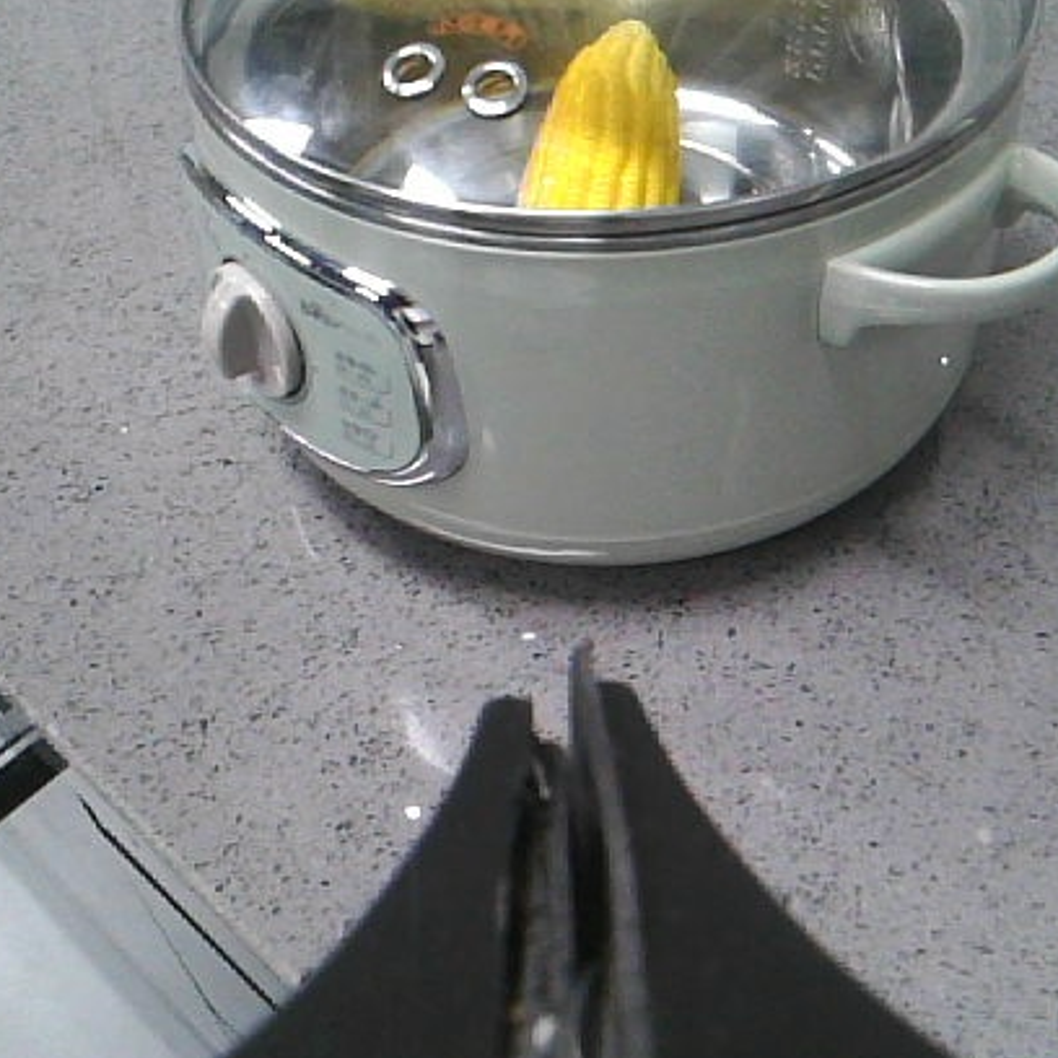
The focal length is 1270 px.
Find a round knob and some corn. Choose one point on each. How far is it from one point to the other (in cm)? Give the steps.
Round knob: at (250, 338), depth ≈ 35.0 cm
Corn: at (608, 143), depth ≈ 39.5 cm
Offset in the image plane ≈ 11.9 cm
Depth offset = 39.5 − 35.0 = 4.5 cm
Straight-line distance = √(offset in the image plane² + depth offset²) = √(11.9² + 4.5²) = 12.7 cm
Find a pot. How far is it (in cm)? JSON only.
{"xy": [665, 382], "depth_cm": 31.4}
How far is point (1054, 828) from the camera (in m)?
0.33
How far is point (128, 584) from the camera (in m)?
0.40
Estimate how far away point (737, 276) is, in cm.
29.5
